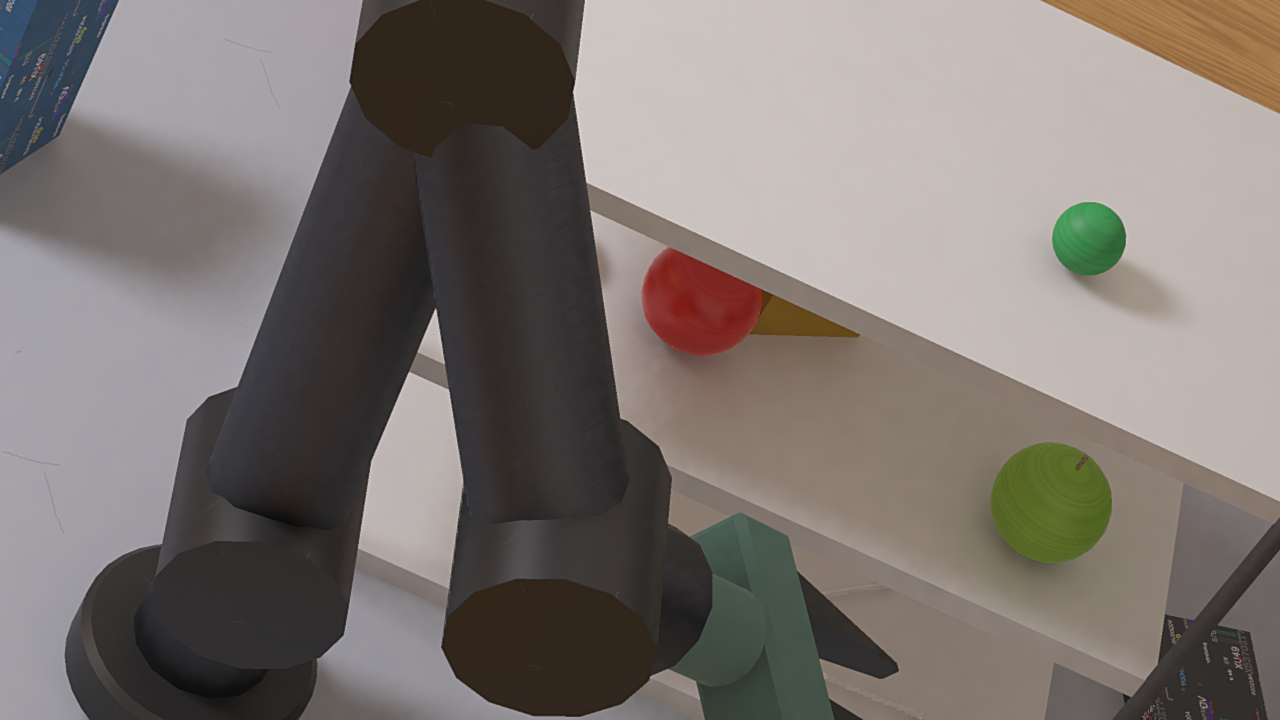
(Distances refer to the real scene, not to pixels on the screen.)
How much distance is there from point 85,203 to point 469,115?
1.912 feet

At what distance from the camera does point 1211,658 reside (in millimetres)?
2325

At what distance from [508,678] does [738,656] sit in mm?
140

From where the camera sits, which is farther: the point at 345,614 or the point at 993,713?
the point at 993,713

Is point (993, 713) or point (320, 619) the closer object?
point (320, 619)

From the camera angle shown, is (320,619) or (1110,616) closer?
(320,619)

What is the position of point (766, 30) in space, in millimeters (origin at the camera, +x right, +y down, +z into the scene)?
(63, -164, 2069)

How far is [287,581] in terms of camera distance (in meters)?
1.927

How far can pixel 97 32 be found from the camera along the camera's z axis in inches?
86.66

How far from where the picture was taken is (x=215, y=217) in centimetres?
227.6

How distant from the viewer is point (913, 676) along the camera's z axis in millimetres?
2243

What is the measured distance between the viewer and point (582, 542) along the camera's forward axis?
5.783ft

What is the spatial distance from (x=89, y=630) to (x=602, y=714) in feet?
0.951

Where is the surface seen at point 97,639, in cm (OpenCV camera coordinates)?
(-26.2, 13.5, 201.3)

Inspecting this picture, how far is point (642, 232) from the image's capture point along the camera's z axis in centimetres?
195.9

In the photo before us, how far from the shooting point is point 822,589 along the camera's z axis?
2.257 m

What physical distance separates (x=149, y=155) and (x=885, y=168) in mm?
463
